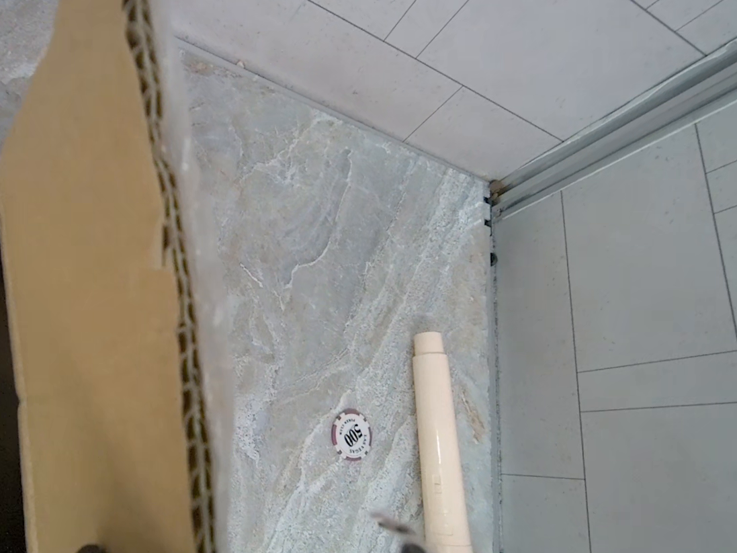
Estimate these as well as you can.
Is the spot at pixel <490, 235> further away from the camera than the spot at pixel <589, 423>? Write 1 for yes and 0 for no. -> 1
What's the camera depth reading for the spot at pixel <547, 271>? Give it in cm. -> 59.3 cm
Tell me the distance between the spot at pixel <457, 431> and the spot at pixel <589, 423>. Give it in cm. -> 12.8 cm
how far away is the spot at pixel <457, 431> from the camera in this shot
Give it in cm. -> 47.2 cm
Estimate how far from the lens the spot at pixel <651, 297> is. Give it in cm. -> 50.3 cm
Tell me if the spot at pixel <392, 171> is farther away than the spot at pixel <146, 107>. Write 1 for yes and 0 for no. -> 1
